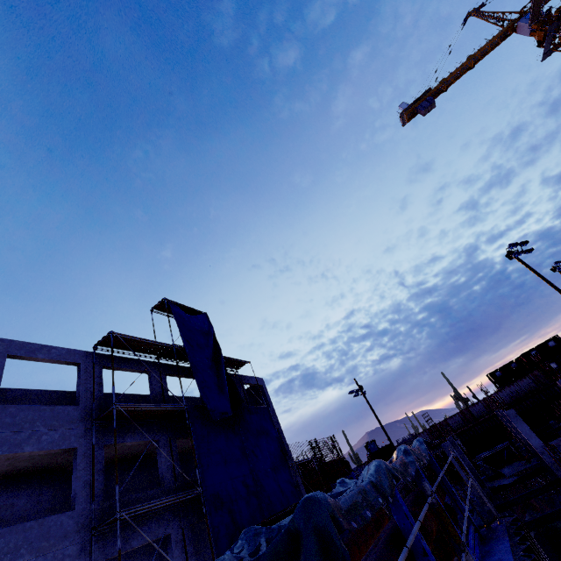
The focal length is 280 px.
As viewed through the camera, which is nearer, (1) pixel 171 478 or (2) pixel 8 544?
(2) pixel 8 544

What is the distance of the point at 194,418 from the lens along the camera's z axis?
15344mm

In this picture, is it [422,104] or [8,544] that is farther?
[422,104]

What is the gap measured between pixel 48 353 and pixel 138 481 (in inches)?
375

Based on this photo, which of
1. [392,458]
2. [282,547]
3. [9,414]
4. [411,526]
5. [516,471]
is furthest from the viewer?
[516,471]

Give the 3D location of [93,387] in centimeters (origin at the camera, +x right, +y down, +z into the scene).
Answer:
(-916, 525, 1373)

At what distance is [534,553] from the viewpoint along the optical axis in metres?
4.35

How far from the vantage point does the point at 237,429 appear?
17.5 metres

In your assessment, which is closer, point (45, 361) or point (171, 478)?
point (45, 361)

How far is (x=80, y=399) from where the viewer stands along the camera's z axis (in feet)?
42.9

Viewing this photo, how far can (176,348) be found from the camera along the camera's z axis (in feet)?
60.1

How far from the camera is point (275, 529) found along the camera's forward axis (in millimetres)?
3832

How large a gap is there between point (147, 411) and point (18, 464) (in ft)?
16.6

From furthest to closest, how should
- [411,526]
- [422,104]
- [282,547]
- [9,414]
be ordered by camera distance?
[422,104]
[9,414]
[411,526]
[282,547]

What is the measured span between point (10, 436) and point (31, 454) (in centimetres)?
107

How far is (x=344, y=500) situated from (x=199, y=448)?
47.8ft

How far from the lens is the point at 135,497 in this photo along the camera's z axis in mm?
12359

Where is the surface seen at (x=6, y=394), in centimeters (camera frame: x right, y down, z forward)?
(-1398, 584, 1431)

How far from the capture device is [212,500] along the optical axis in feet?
43.3

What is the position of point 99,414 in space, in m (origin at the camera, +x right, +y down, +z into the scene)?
(-8.61, 6.36, 13.34)

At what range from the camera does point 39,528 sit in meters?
9.52

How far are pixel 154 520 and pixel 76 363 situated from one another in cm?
812

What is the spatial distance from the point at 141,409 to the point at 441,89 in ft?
227
